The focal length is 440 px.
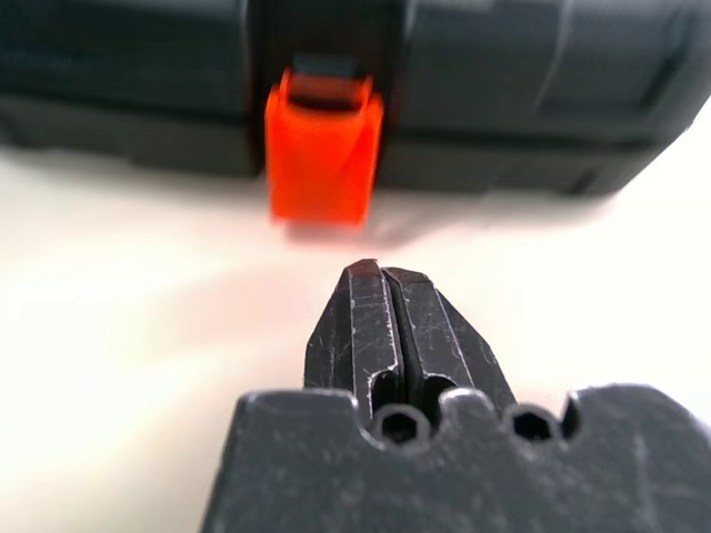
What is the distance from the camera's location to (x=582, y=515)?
0.040 m

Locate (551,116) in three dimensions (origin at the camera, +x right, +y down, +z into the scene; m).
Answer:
(0.055, -0.040, 0.122)

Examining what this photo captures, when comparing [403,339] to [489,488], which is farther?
[403,339]

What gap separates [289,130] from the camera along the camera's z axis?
10.8cm

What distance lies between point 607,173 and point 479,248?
0.048 metres

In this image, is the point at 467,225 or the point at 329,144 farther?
the point at 467,225

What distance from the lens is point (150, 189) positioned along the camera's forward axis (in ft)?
0.481

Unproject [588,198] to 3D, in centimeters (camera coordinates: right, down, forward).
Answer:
(9.0, -2.4, 16.8)

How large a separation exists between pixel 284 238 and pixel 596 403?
4.23 inches

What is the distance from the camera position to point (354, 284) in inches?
3.16

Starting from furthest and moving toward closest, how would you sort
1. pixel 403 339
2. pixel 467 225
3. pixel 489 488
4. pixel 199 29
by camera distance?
pixel 467 225, pixel 199 29, pixel 403 339, pixel 489 488

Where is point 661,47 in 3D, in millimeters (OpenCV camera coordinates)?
(78, -54, 111)

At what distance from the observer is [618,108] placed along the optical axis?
0.400ft

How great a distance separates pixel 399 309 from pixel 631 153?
4.29 inches

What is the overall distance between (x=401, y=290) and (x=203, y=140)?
0.081 m

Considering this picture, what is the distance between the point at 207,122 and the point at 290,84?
0.027m

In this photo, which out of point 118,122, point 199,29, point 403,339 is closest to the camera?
point 403,339

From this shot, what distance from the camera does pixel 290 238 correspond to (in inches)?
5.63

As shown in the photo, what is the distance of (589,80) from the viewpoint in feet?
0.373

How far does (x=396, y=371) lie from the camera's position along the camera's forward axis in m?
0.064

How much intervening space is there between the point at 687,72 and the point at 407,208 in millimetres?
85

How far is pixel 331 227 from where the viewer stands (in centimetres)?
14.7

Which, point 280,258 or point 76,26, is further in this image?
point 280,258
